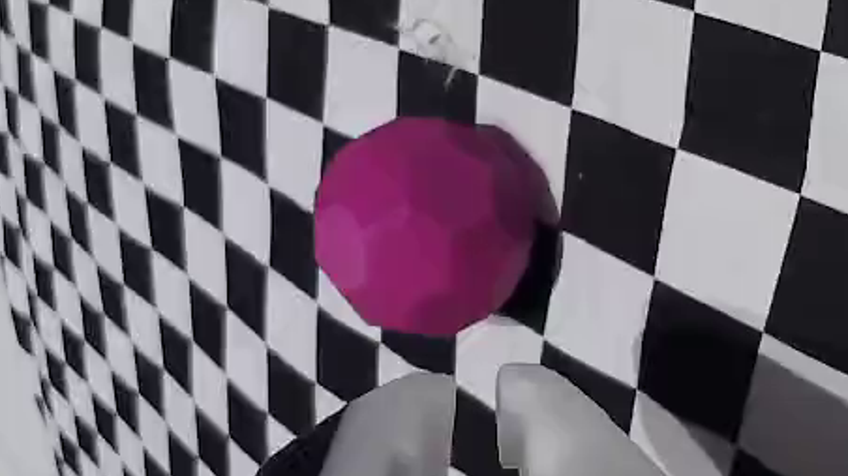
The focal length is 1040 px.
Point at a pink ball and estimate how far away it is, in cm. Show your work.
Position in the image: (426, 201)
Opposite edges: (315, 208), (532, 242)
Apparent size = sqrt((532 - 315)**2 + (242 - 208)**2) = 220 px
Actual size ~ 3.3 cm
Depth = focal length * actual size / apparent size = 1040 * 3.3 / 220 = 15.6 cm
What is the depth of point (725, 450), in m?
0.146
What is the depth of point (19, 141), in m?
0.352
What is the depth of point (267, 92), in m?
0.215
